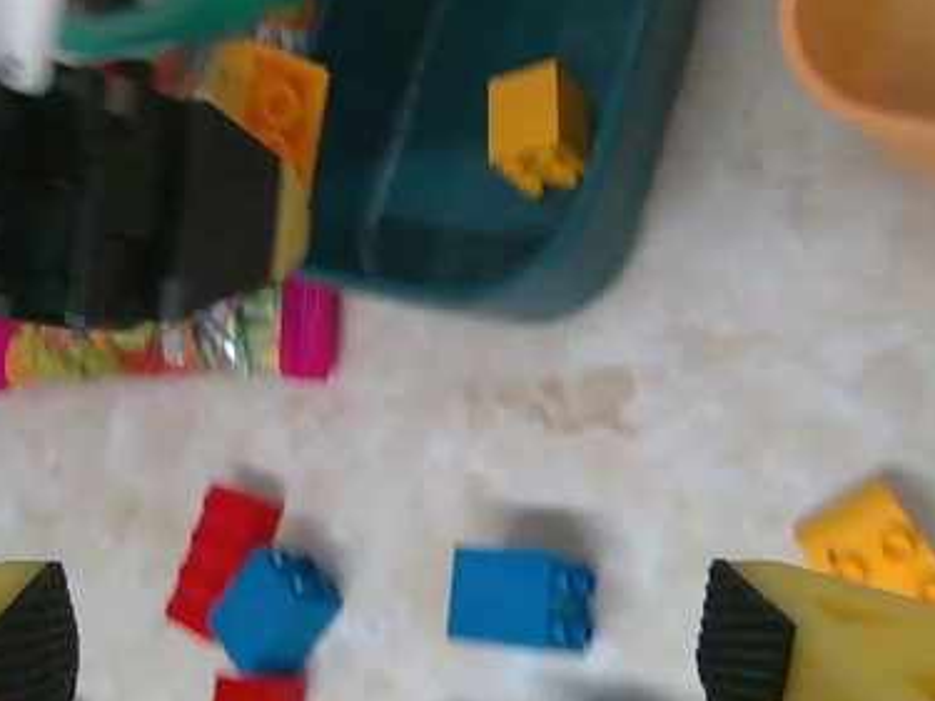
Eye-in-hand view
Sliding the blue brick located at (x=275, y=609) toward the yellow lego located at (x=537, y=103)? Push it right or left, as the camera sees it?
right
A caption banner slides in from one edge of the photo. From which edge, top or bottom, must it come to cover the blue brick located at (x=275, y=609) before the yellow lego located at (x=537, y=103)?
bottom
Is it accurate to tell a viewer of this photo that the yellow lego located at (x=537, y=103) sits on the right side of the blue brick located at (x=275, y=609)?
yes
